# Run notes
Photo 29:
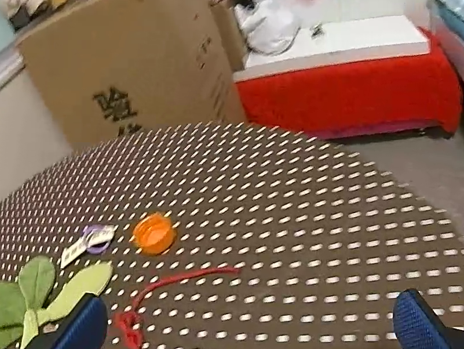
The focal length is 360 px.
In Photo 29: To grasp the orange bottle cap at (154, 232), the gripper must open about 3.3 centimeters.
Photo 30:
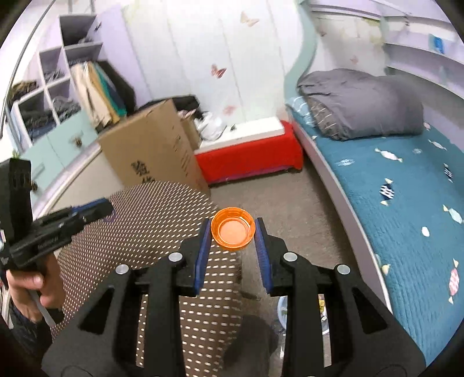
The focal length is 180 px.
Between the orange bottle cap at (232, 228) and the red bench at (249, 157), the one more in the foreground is the orange bottle cap.
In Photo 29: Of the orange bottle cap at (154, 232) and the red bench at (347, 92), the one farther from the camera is the red bench.
